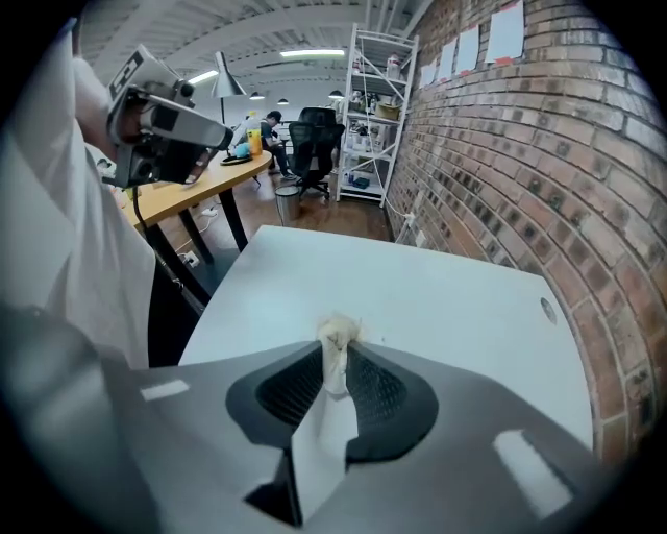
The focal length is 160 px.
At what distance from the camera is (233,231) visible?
0.81m

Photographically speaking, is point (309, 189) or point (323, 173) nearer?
point (323, 173)

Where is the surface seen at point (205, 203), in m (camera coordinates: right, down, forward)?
(-1.722, -0.811, 1.663)

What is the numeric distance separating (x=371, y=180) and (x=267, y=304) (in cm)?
229.2

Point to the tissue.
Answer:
(337, 341)

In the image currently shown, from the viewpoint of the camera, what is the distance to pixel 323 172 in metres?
1.63

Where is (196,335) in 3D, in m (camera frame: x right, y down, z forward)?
(-0.119, 0.061, 0.102)

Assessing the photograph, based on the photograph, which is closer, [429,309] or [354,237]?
[429,309]

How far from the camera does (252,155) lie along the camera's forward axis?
1.995ft

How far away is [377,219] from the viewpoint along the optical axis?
1.75 meters

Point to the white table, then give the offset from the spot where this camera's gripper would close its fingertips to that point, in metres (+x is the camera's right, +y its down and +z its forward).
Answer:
[439, 304], offset (0.117, -0.011, 0.040)

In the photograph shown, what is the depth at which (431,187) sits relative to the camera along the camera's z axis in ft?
2.64

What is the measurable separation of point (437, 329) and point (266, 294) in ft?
0.54

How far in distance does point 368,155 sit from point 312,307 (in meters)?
1.99

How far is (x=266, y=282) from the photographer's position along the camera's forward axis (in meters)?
0.15

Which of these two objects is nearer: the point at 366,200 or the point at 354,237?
the point at 354,237

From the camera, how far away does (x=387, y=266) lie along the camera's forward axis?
176mm

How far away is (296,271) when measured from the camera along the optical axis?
0.16 m

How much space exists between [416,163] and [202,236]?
2031 mm
